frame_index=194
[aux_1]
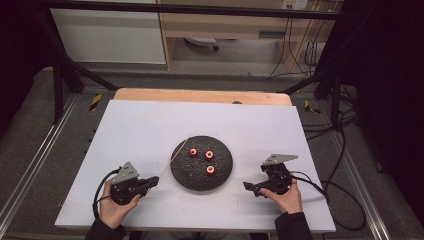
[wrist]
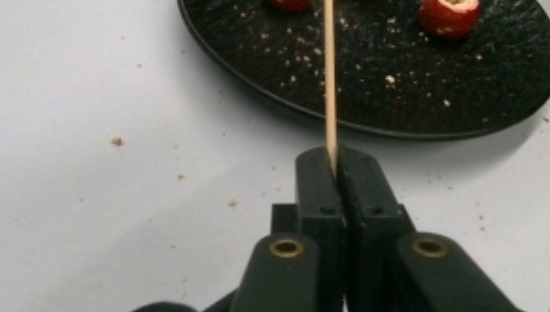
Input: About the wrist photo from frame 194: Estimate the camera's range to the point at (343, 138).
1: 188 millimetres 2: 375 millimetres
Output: 1
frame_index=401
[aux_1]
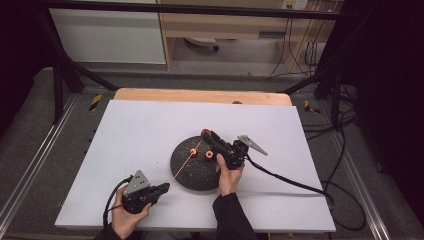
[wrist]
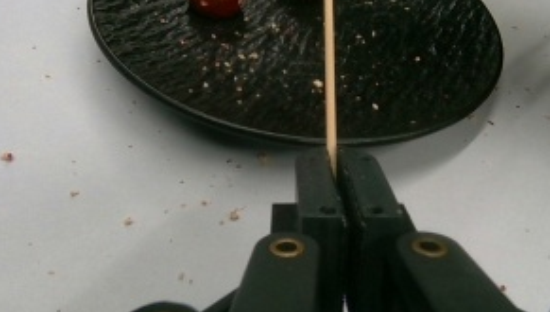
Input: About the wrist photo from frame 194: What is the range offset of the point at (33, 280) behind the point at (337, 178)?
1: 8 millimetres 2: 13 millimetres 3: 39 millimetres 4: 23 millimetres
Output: 3
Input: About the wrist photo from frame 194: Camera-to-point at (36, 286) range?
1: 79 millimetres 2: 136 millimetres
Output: 2
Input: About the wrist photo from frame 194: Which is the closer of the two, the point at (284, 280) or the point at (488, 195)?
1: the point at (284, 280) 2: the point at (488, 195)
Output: 1
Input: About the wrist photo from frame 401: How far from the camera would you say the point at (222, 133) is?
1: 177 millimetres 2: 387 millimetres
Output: 1
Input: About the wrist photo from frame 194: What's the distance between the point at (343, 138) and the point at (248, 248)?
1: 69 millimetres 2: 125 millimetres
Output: 1
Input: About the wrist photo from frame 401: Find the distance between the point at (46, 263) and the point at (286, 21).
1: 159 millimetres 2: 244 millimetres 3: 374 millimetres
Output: 1
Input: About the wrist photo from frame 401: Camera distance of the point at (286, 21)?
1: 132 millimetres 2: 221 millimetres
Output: 2
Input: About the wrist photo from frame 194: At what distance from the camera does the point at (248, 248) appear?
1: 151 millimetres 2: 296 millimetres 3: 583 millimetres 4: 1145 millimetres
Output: 1
